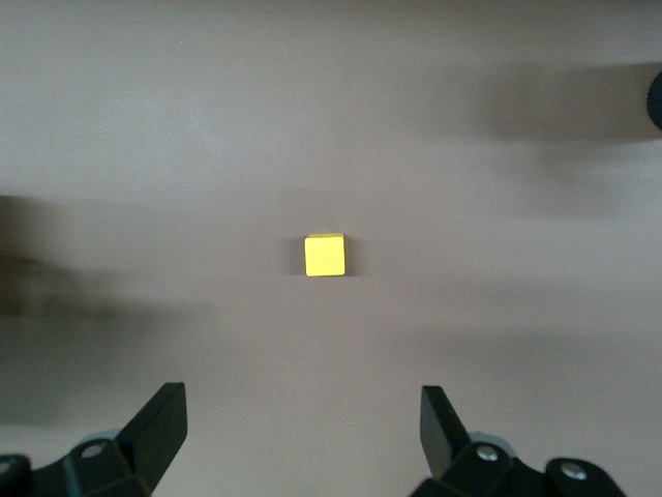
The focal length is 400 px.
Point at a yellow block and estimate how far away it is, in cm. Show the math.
Position in the image: (325, 249)
Edge pixels: (323, 234), (326, 275)
Span in pixels = sqrt((326 - 323)^2 + (275 - 234)^2) = 41 px
Real span: about 5.2 cm
Depth = focal length * real span / span in pixels = 400 * 5.2 / 41 = 50.7 cm
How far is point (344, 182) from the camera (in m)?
0.55
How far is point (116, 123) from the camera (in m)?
0.55
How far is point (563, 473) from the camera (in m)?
0.10
